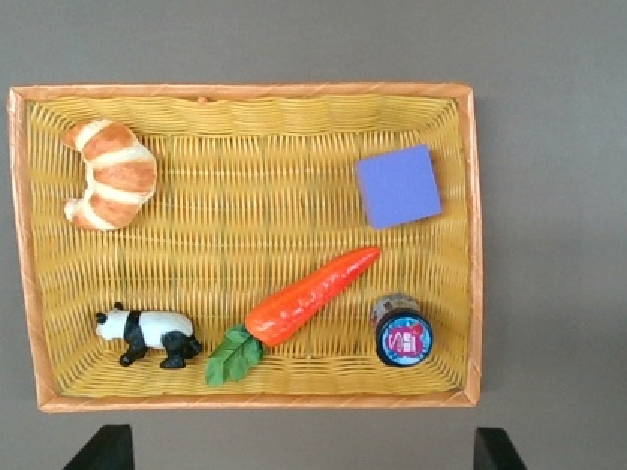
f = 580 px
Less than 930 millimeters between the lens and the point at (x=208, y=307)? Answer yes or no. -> Yes.
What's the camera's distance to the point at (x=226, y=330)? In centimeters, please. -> That's 56.9 centimeters.
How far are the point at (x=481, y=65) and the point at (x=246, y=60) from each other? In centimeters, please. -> 22.3 centimeters
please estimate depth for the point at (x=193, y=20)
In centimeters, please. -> Close to 55.0 centimeters.
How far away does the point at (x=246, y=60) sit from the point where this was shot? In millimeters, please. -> It's roughly 552 millimeters from the lens.
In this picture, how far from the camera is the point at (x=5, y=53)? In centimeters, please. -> Around 55.6 centimeters.
